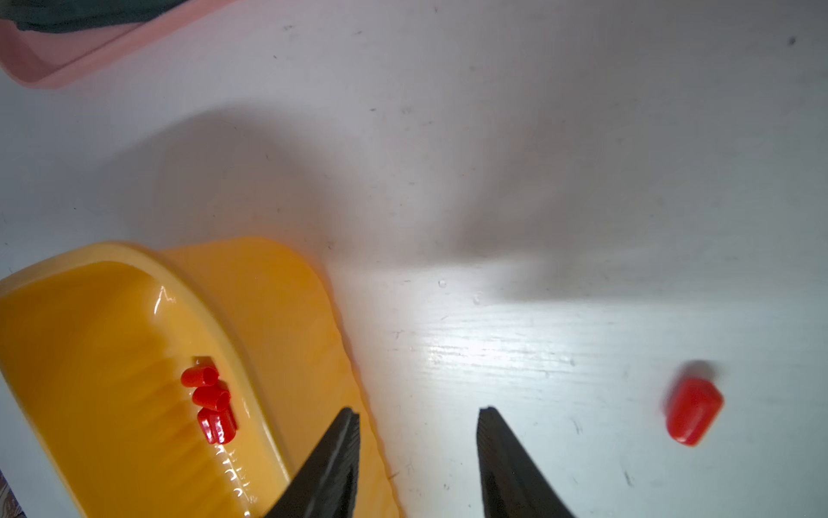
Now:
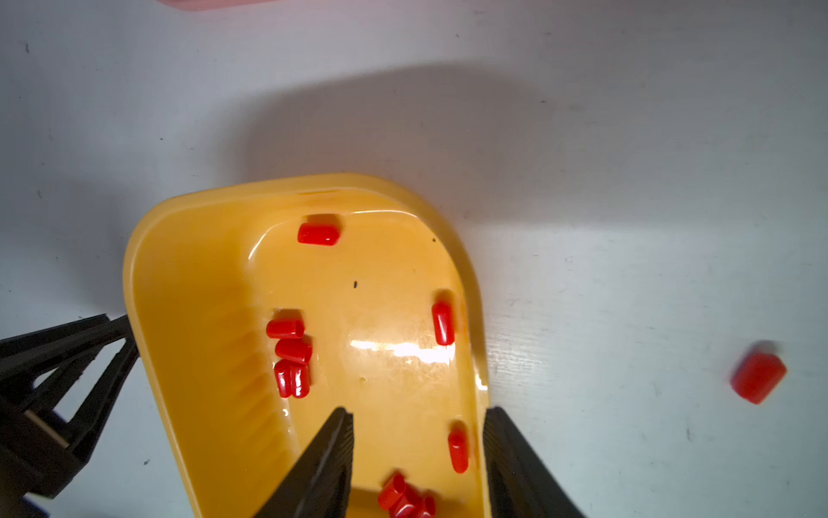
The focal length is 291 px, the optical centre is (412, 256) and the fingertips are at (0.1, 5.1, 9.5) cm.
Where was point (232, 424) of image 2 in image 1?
[160, 478]
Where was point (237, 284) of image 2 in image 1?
[148, 337]
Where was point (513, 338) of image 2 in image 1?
[407, 373]
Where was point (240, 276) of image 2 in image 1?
[150, 329]
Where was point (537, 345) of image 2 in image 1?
[432, 379]
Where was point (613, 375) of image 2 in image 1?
[523, 410]
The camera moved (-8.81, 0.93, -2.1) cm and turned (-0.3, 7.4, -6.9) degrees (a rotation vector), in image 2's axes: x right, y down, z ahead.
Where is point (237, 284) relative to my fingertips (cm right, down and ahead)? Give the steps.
Match in image 1: (148, 337)
Lens distortion: small
With the camera's turn undone = (148, 337) rotated by (0.3, -7.4, 6.9) degrees = (61, 308)
Parallax in x = 61 - 237 = -176 px
Pixels from centre = 61 - 412 = -351 px
Depth = (focal length * move right - pixels from centre * move ahead) / parallax = (291 * (-8.81) - (-351) * (-2.1)) / (-176) = (-2563.71 - 737.1) / (-176) = -3300.81 / (-176) = 18.8 cm
Right of the camera = (x - centre x) * depth / focal length = (237 - 412) * 18.8 / 291 = -11.3 cm
Down from the camera = (y - centre y) * depth / focal length = (284 - 256) * 18.8 / 291 = 1.8 cm
From the fingertips = (right, down, depth) - fingertips = (-11.3, 1.8, 18.8) - (0.1, 5.1, 9.5) = (-11.4, -3.3, 9.3) cm
Is that point where the fingertips would close? no
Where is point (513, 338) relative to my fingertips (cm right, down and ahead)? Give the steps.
Match in image 1: (407, 373)
Lens distortion: small
With the camera's turn undone = (407, 373) rotated by (0.3, -7.4, 6.9) degrees = (355, 369)
Parallax in x = 355 - 513 = -158 px
Pixels from centre = 355 - 412 = -57 px
Depth = (focal length * move right - pixels from centre * move ahead) / parallax = (291 * (-8.81) - (-57) * (-2.1)) / (-158) = (-2563.71 - 119.7) / (-158) = -2683.41 / (-158) = 17.0 cm
Right of the camera ≈ 5.9 cm
Down from the camera ≈ 4.4 cm
From the fingertips = (right, down, depth) - fingertips = (5.9, 4.4, 17.0) - (0.1, 5.1, 9.5) = (5.8, -0.7, 7.5) cm
Is that point where the fingertips would close? no
